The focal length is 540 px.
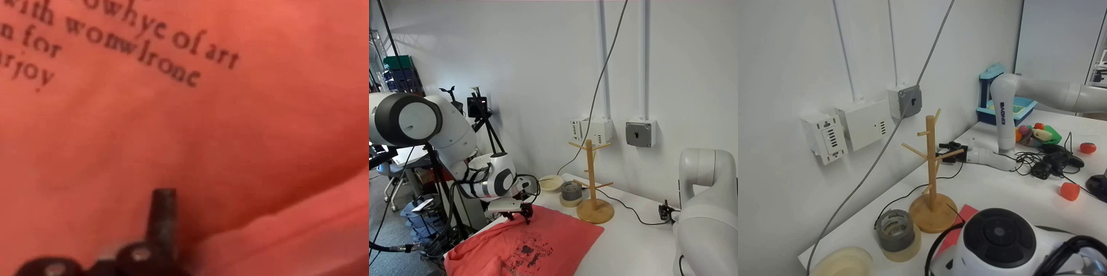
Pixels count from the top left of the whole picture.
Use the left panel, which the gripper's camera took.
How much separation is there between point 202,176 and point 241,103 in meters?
0.026

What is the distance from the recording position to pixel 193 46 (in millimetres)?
153

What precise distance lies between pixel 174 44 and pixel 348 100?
0.051 metres

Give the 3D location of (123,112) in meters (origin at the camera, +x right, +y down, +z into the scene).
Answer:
(-0.018, -0.008, 0.160)

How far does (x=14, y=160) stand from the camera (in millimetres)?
168

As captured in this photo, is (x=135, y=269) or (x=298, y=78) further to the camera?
(x=298, y=78)

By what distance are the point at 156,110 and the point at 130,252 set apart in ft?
0.169

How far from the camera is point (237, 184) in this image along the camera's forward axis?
16.2cm

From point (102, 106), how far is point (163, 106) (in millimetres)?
18

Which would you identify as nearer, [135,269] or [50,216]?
[135,269]

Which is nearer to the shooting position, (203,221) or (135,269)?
(135,269)

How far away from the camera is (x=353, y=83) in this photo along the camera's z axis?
0.491 ft

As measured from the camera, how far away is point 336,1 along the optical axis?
14.8 centimetres

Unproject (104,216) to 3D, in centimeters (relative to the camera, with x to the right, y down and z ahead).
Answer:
(-2.5, 2.5, 17.0)

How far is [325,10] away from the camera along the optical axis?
0.149 metres

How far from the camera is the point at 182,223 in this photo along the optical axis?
0.166 m

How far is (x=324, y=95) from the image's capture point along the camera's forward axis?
152mm

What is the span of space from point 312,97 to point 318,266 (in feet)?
0.155

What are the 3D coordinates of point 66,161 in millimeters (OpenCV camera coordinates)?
(-37, 8, 166)

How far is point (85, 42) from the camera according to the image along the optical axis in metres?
0.155

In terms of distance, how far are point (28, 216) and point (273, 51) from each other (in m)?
0.093
